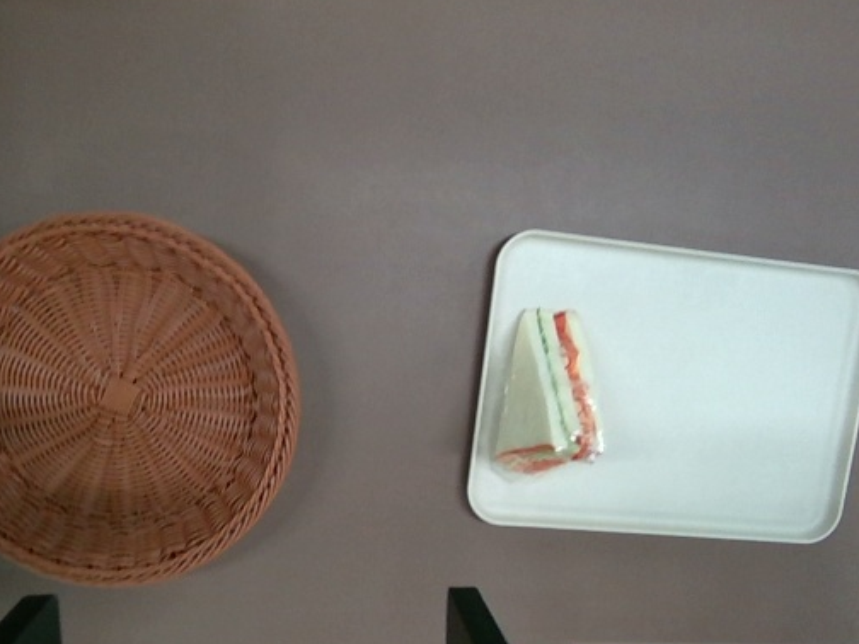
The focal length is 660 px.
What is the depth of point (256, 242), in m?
0.560
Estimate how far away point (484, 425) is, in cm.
59.8
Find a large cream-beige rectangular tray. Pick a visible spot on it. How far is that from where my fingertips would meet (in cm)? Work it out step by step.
Where the fingertips would meet: pixel (301, 583), depth: about 16.3 cm
Large cream-beige rectangular tray: pixel (755, 380), depth: about 62.0 cm
Ahead = object depth - fingertip depth = 62.0 - 16.3 = 45.7 cm
Right of the fingertips: about 39.4 cm
Down from the fingertips: about -4.4 cm
Total distance = sqrt(ahead^2 + right^2 + down^2) = sqrt(45.7^2 + 39.4^2 + (-4.4)^2) = 60.5 cm
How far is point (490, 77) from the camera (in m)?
0.563
